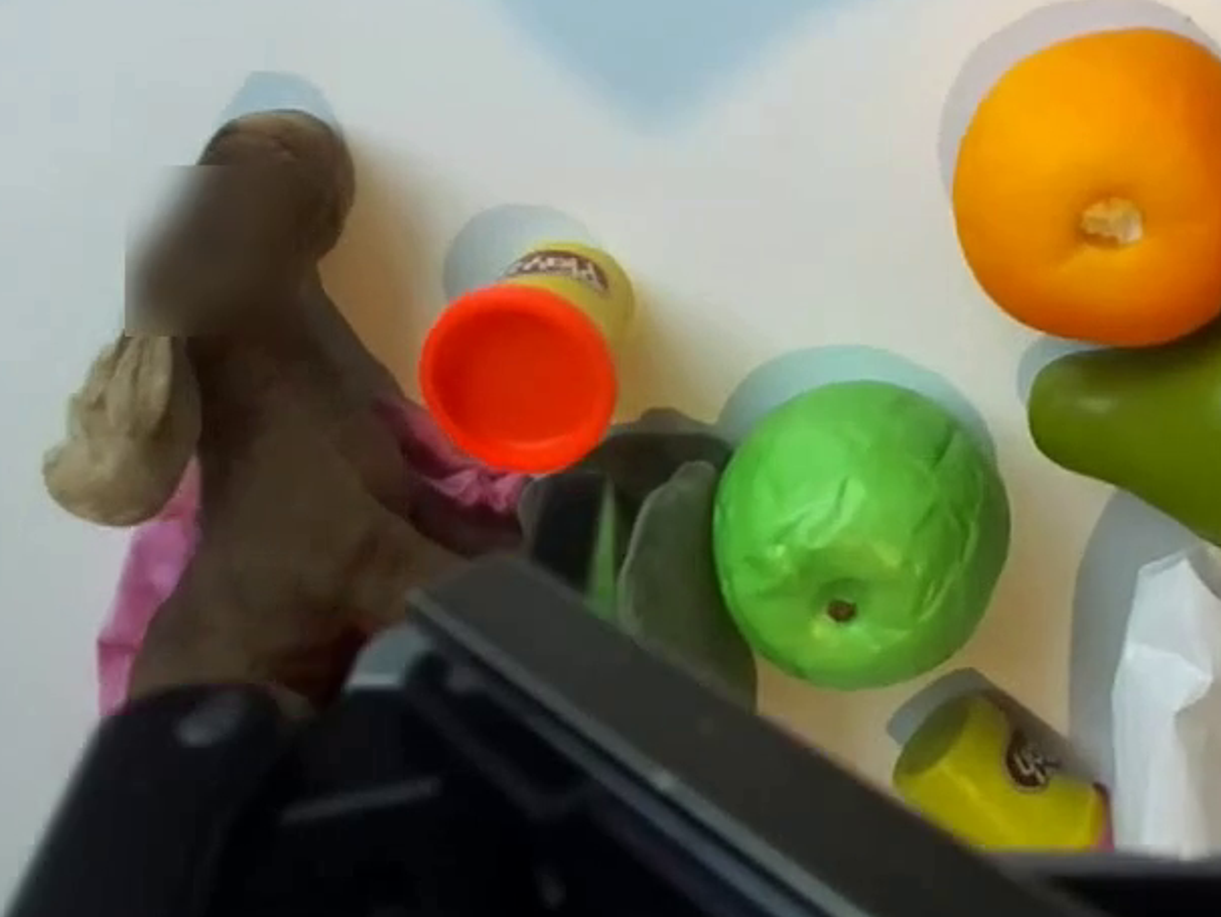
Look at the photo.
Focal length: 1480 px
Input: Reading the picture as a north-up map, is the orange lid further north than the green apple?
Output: yes
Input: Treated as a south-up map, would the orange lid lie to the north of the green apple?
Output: no
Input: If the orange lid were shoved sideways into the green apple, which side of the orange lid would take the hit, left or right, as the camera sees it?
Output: right
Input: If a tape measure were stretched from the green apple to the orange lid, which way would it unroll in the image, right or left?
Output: left
